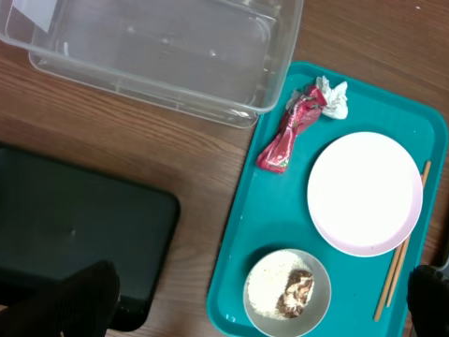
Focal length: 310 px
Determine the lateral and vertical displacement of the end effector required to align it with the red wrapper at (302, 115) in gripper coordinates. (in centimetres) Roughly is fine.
5 cm right; 5 cm down.

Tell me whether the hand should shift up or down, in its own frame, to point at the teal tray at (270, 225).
Down.

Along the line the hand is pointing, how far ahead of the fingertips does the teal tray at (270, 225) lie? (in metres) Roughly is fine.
Approx. 0.30 m.

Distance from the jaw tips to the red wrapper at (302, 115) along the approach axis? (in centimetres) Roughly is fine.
Approx. 34 cm.

